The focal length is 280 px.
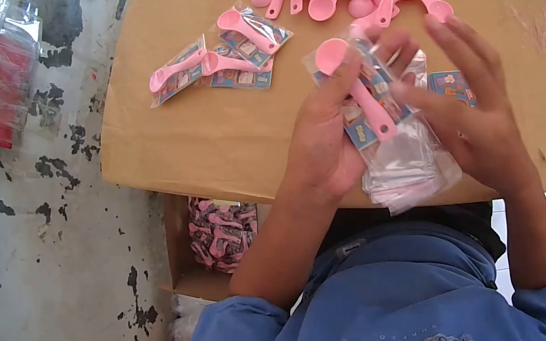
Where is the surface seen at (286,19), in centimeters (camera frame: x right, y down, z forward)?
(1.1, -20.9, 35.9)

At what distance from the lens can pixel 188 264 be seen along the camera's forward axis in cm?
113.2

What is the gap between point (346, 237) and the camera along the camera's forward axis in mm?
475

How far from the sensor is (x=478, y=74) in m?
0.165

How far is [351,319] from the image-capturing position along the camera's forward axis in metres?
0.254

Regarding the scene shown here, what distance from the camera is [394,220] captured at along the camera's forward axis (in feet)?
1.495

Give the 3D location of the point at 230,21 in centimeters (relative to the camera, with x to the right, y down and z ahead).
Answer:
(-7.1, -21.3, 37.4)

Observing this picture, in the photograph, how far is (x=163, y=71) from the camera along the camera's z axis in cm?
40.4

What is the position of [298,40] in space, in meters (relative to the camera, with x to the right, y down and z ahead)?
(0.030, -0.175, 0.355)

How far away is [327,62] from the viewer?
0.832 ft

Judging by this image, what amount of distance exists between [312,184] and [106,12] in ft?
3.707

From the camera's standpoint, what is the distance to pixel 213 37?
0.383m

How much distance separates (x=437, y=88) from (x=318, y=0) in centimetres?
19.6

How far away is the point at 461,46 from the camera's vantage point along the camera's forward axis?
16.1 centimetres

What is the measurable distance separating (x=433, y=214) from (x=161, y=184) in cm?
44.3
